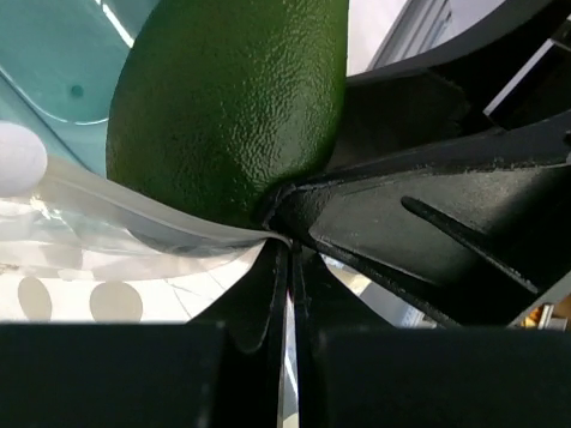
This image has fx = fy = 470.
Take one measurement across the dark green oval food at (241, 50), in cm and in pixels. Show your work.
Real size ≈ 5.4 cm
Edges: (148, 19), (344, 84)
Apparent size = √((344 - 148)² + (84 - 19)²) = 206 px
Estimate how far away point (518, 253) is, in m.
0.138
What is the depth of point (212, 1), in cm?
11.1
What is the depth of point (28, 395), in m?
0.030
